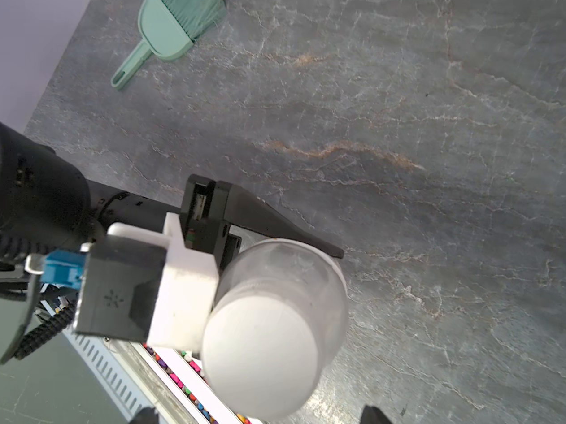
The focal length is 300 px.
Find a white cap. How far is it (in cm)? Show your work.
Position in the image: (259, 353)
Opposite edges: (245, 415), (276, 297)
Span in pixels = √((276 − 245)² + (415 − 297)²) = 122 px
Physical span ≈ 3.8 cm
Distance from the camera = focal length × physical span / span in pixels = 300 × 3.8 / 122 = 9.3 cm
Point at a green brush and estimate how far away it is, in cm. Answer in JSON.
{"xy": [175, 17], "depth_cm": 42.8}
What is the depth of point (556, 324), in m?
0.255
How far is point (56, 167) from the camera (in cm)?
16.8
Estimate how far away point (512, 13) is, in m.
0.290
